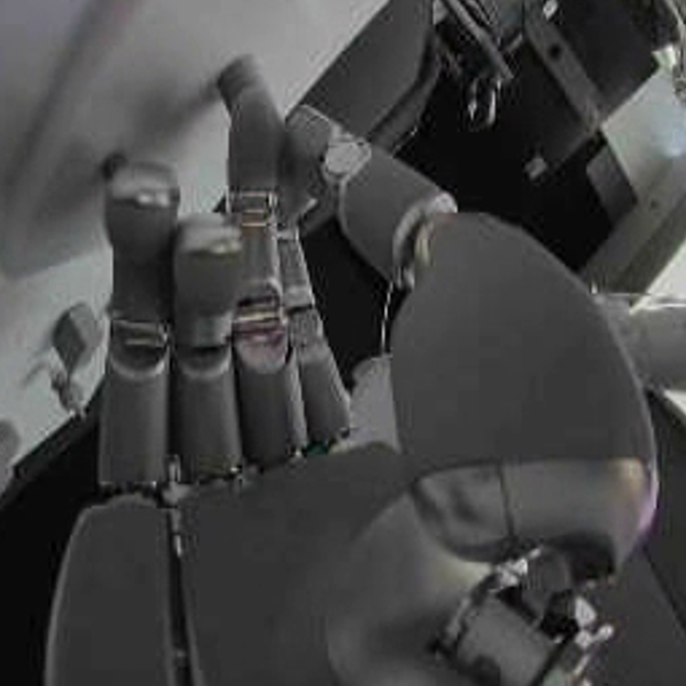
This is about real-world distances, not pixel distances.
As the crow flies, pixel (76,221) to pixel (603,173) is 4332 millimetres.
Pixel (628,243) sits 2824 millimetres from the camera.
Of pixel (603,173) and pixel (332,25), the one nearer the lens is pixel (332,25).
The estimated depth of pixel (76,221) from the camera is 104 millimetres.
